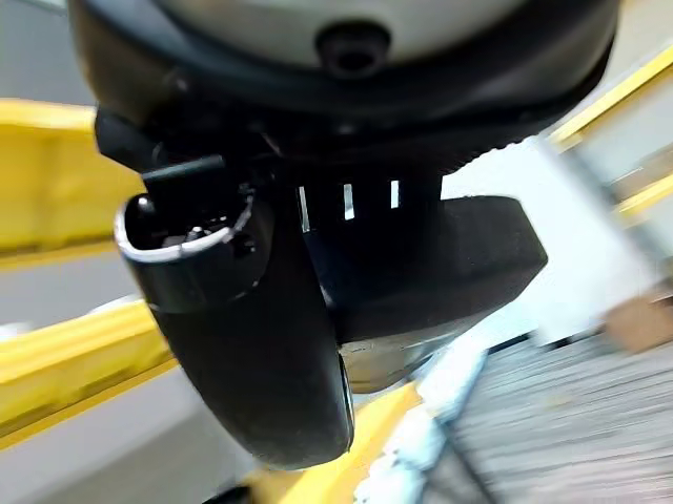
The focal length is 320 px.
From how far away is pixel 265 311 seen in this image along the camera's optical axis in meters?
0.065

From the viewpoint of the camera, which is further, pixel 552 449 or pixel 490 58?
pixel 552 449

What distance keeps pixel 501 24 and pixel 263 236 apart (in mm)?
51

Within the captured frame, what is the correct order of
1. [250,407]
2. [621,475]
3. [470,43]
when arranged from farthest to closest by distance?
[621,475] > [250,407] > [470,43]

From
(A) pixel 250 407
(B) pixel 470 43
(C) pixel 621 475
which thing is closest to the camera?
(B) pixel 470 43

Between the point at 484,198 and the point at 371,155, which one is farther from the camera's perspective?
the point at 484,198

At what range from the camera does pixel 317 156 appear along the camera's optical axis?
0.062 metres

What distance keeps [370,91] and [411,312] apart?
5.1cm

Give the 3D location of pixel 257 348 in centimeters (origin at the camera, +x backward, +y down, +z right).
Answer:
(-6.9, 1.9, -1.7)

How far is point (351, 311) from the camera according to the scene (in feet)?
0.249

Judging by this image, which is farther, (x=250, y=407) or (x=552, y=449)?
(x=552, y=449)

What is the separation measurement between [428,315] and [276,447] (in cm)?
5.4

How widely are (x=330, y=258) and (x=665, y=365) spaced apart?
1633 mm

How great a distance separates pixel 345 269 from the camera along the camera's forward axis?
7.8cm

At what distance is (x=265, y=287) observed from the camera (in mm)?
64

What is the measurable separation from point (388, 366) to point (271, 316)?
1.96 inches

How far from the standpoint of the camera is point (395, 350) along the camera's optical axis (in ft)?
0.297

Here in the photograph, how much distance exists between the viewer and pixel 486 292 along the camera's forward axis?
84mm

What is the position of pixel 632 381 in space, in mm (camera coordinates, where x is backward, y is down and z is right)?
(-1171, 443, 1106)

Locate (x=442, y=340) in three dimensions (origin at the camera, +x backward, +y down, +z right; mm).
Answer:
(-92, 23, 31)

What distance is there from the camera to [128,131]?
0.061m

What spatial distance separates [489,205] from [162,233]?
0.082 metres

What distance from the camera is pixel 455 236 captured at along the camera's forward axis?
3.28 inches
